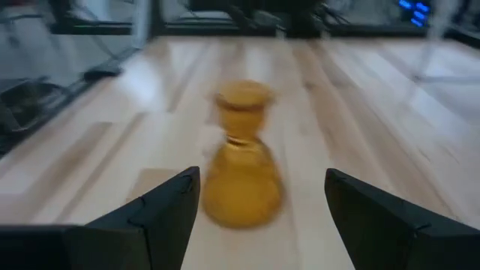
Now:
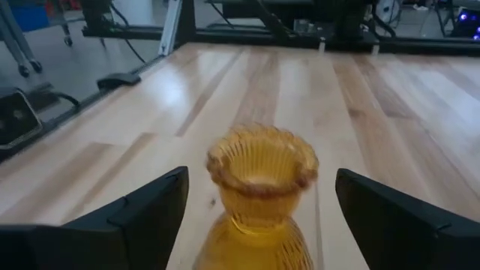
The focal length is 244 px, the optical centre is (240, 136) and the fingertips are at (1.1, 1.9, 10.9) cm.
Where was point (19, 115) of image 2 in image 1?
[29, 102]
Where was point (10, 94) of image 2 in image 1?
[20, 84]
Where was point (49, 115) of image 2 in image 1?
[48, 103]
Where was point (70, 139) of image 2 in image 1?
[73, 121]
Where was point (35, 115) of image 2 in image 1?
[39, 103]
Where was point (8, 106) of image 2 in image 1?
[20, 94]
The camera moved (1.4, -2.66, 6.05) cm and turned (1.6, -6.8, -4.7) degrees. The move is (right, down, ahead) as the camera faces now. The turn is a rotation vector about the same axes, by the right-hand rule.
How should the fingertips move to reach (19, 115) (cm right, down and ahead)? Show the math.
Match in image 1: (29, 102)
Lens distortion: small
Without the rotation = (29, 102) rotated by (-1.6, 6.8, 4.7) degrees = (79, 97)
Shift in x = 79 − 19 = 60 px
Pixels from centre = 79 − 240 = -161 px
Depth = (focal length × move right − pixels from centre × move ahead) / shift = (244 × 1.4 − (-161) × 6.05) / 60 = (341.6 − (-974.05)) / 60 = 1315.65 / 60 = 21.9 cm
Right of the camera ≈ -20.1 cm
Down from the camera ≈ -1.9 cm
Offset = (right, down, depth) − fingertips = (-20.1, -1.9, 21.9) − (1.1, 1.9, 10.9) = (-21.2, -3.8, 11.0) cm
Between the fingers? no
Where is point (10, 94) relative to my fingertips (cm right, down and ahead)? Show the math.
Match in image 1: (20, 84)
Lens distortion: small
Without the rotation = (20, 84) rotated by (-1.6, 6.8, 4.7) degrees = (73, 80)
Shift in x = 73 − 10 = 63 px
Pixels from centre = 73 − 240 = -167 px
Depth = (focal length × move right − pixels from centre × move ahead) / shift = (244 × 1.4 − (-167) × 6.05) / 63 = (341.6 − (-1010.35)) / 63 = 1351.95 / 63 = 21.5 cm
Right of the camera ≈ -20.5 cm
Down from the camera ≈ -3.7 cm
Offset = (right, down, depth) − fingertips = (-20.5, -3.7, 21.5) − (1.1, 1.9, 10.9) = (-21.6, -5.6, 10.6) cm
Between the fingers? no
